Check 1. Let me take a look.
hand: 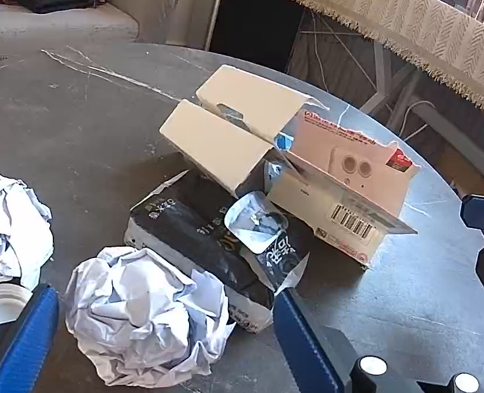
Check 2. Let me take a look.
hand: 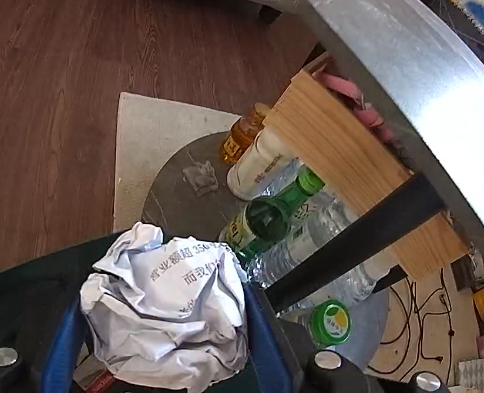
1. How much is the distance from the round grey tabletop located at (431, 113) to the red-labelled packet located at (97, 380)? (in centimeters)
48.3cm
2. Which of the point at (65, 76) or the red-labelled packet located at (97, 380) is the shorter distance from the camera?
the red-labelled packet located at (97, 380)
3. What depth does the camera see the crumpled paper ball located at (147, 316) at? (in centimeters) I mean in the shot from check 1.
9.8cm
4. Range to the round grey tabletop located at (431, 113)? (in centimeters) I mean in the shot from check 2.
16.9cm
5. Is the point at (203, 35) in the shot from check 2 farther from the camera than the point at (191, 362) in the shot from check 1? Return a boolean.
true
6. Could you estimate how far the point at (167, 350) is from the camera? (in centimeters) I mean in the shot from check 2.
8.9cm
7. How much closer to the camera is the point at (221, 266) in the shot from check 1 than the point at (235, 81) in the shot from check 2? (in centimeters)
84.1cm
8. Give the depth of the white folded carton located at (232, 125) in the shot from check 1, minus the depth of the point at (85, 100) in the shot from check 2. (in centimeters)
-53.3cm
